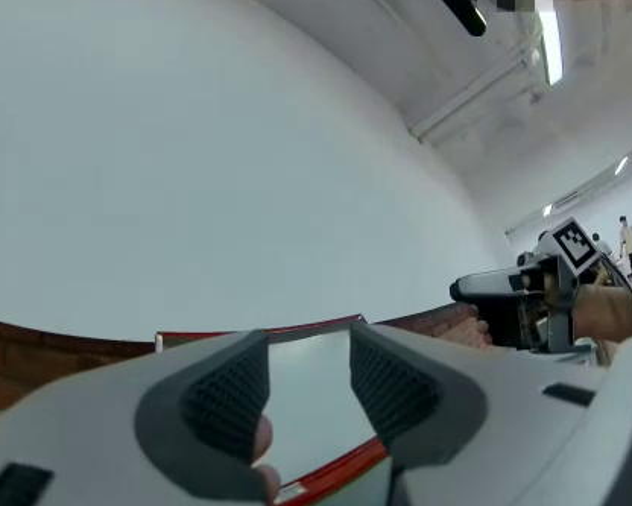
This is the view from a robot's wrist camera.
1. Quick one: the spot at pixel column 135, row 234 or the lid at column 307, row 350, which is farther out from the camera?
lid at column 307, row 350
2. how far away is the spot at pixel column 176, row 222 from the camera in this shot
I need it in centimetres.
31.0
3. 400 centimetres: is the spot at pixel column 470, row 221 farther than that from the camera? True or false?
false
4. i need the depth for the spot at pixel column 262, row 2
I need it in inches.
33.9
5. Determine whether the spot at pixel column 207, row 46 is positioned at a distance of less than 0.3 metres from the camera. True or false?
false
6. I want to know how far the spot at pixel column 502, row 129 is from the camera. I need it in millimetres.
2553
